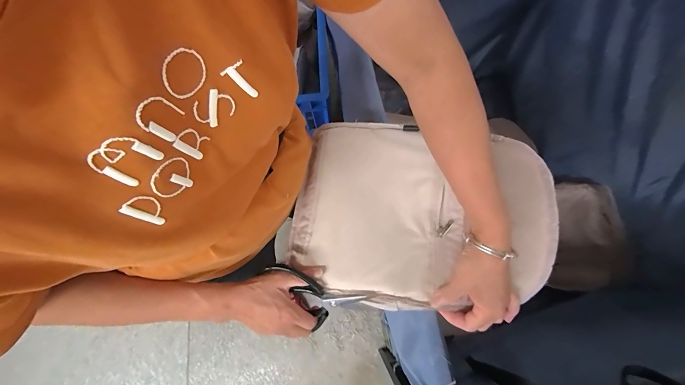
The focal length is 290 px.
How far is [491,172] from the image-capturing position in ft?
1.06

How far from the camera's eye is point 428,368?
46.9 centimetres

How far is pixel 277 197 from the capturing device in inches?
15.60

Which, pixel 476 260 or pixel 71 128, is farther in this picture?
pixel 476 260

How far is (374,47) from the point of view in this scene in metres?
0.29

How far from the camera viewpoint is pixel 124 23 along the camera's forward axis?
5.93 inches

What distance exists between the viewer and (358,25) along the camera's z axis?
274 millimetres

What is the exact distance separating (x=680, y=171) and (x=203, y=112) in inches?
45.97

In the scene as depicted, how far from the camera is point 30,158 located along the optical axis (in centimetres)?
15.5

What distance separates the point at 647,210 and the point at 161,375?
68.85 inches

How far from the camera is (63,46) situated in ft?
0.45

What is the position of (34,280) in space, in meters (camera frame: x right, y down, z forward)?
(-0.221, 0.063, 0.209)

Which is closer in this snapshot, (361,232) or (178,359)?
(361,232)

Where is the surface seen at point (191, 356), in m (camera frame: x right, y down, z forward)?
(-0.577, 0.627, 1.111)

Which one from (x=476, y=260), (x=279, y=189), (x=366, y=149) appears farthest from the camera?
(x=366, y=149)

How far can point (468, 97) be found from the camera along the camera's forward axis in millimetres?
310

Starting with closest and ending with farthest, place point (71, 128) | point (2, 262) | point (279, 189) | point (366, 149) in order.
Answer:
point (71, 128) → point (2, 262) → point (279, 189) → point (366, 149)

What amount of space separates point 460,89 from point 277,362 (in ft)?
3.79

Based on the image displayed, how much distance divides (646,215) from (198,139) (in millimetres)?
1250

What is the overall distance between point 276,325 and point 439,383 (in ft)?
0.89

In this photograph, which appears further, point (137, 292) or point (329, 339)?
point (329, 339)

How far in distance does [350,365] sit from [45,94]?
3.901 feet

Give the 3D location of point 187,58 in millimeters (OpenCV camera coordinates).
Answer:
(-100, -87, 188)
